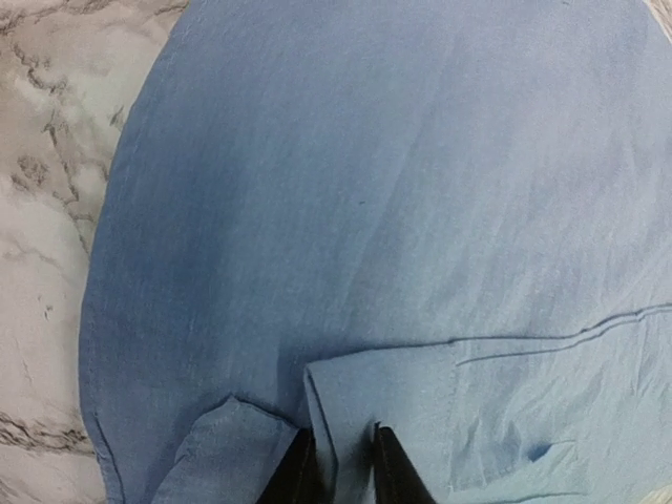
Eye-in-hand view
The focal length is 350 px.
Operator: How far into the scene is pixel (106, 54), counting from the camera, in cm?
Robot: Maybe 8.1 centimeters.
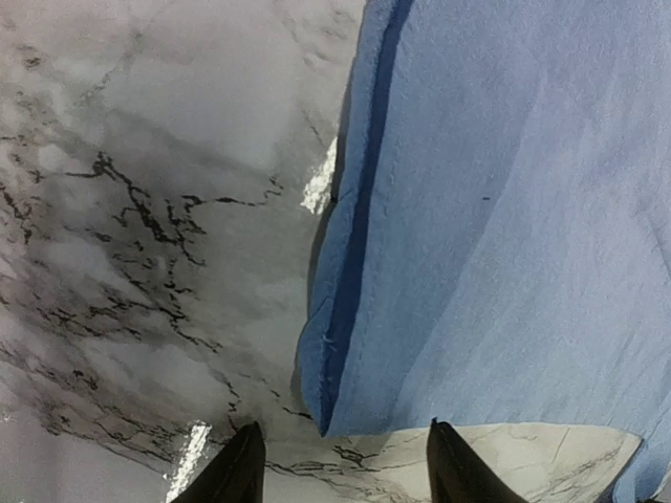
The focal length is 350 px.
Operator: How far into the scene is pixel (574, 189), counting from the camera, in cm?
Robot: Maybe 10.7 centimeters.
